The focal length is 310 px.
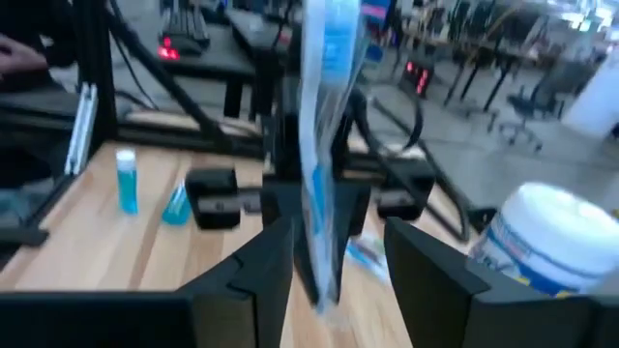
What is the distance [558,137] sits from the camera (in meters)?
4.924

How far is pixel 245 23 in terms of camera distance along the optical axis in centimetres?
118.7

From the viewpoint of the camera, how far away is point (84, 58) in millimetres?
509

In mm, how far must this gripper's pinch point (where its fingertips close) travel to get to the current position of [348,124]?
125

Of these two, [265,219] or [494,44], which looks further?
[494,44]

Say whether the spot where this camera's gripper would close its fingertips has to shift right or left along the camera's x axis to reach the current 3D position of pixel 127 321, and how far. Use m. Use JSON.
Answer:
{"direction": "left", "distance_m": 0.031}

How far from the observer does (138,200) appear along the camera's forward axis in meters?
0.484

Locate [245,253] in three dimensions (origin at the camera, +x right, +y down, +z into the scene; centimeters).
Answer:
(-1.6, 1.9, 7.6)

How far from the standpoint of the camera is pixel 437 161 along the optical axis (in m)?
3.080

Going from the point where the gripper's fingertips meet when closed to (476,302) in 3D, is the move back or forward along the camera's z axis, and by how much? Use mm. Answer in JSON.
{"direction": "back", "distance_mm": 53}

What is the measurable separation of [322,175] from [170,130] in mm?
593

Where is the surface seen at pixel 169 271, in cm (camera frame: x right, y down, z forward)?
(-17.6, 12.1, 39.4)

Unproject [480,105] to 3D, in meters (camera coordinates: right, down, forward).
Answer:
(2.689, -1.095, 4.925)

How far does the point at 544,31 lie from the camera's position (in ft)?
14.169

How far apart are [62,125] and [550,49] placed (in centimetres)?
568.6

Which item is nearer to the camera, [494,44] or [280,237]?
[280,237]

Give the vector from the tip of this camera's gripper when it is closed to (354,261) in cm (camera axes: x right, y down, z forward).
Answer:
(5.9, 11.4, 37.6)

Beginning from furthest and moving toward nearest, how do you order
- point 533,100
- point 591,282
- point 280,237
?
point 533,100, point 591,282, point 280,237

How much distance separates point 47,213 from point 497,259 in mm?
563

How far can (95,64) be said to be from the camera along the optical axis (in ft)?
1.688

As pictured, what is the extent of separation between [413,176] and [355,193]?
54 millimetres

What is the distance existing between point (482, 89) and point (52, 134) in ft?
17.952

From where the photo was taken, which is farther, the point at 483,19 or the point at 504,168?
the point at 483,19

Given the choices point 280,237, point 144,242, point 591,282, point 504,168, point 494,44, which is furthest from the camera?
point 494,44

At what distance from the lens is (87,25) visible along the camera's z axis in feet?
1.584

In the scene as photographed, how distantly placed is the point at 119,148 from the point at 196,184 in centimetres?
46.6

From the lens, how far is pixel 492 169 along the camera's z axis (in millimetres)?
3285
